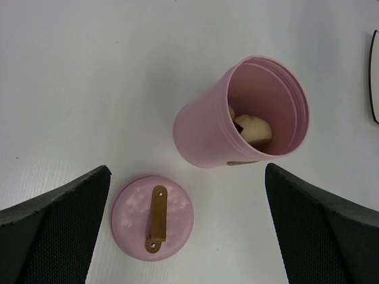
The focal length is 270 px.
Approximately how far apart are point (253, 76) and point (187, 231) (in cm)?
21.4

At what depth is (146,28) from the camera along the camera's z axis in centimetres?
39.7

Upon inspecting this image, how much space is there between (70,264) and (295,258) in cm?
8.8

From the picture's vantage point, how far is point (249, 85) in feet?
1.047

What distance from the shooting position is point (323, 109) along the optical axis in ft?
1.647

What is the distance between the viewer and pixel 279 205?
0.408 feet

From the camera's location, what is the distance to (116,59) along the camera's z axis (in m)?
0.372

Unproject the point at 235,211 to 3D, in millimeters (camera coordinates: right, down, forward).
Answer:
(68, 105, 402)

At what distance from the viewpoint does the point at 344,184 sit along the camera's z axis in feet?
1.612

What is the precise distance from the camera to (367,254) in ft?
0.209

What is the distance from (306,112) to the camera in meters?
0.284

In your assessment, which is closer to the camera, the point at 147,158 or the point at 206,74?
the point at 147,158

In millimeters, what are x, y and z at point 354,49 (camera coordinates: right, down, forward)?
(354, -199, 563)

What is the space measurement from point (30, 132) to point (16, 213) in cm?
27.8

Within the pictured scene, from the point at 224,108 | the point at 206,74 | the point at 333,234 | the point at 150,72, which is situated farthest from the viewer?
the point at 206,74

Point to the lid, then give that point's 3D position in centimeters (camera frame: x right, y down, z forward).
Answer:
(152,218), at (-4.5, 9.5, 32.8)

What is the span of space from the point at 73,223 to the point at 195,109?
0.755 feet

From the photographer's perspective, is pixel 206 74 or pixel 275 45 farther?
pixel 275 45
